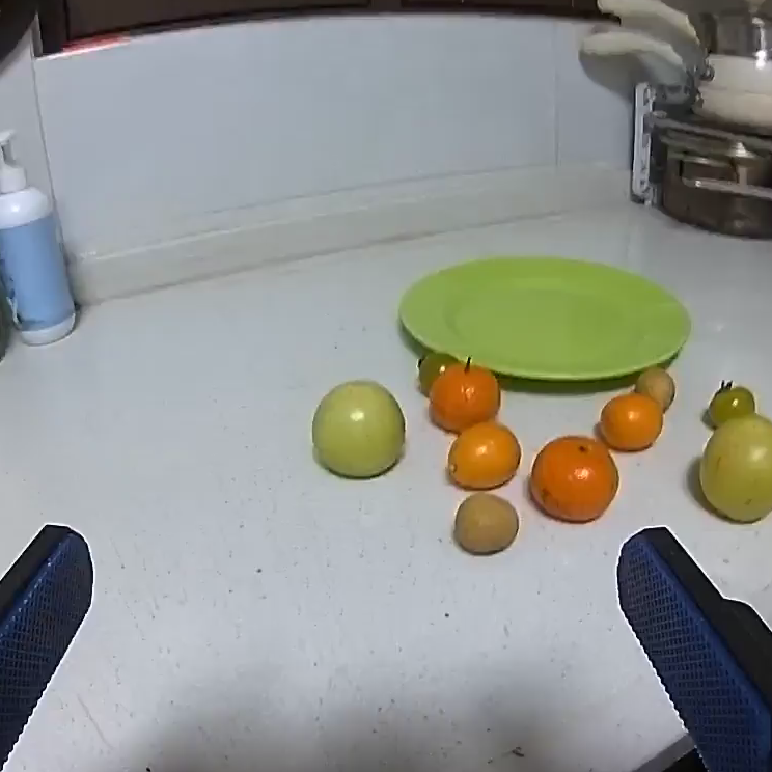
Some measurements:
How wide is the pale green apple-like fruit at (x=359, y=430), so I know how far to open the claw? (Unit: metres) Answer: Just about 0.046 m.
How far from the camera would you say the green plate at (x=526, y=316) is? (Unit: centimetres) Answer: I'd say 48.0 cm.
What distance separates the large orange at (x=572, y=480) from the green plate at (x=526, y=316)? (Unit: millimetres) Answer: About 228 mm, straight-line.
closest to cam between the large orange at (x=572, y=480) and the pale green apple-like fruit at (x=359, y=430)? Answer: Pretty sure it's the large orange.
